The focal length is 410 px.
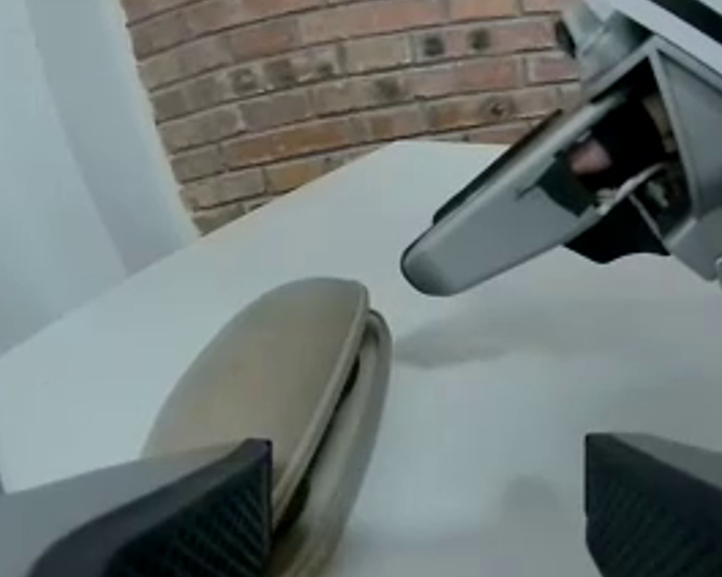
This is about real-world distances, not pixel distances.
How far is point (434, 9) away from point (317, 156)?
316 mm

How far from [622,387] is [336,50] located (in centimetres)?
63.2

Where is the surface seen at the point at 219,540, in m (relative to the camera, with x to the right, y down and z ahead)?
(-0.027, 0.046, 0.071)

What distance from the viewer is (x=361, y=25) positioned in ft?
1.898

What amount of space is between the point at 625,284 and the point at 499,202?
0.170m

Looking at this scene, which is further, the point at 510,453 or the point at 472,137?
the point at 472,137

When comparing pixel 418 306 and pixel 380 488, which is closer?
pixel 380 488

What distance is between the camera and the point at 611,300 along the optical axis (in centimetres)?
22.9

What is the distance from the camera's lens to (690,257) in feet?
0.409

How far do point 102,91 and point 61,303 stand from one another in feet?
1.140

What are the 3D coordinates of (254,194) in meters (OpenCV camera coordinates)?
(-0.198, -0.169, 0.745)

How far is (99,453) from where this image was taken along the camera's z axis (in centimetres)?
22.7

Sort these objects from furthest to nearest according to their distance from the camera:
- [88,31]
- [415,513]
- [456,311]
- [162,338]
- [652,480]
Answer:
[88,31] > [162,338] > [456,311] > [415,513] > [652,480]

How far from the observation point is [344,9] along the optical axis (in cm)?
56.6

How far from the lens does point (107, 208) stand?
1.943ft

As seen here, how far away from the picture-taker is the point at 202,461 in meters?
0.076

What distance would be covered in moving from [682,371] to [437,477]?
0.136 meters

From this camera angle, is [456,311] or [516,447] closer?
[516,447]

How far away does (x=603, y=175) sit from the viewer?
11.9cm

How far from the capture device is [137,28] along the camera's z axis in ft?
1.954

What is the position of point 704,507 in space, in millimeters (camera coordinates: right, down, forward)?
(49, 35, 45)

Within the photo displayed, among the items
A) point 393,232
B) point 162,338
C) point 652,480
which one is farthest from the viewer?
point 393,232

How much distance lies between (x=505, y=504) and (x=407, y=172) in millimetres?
436
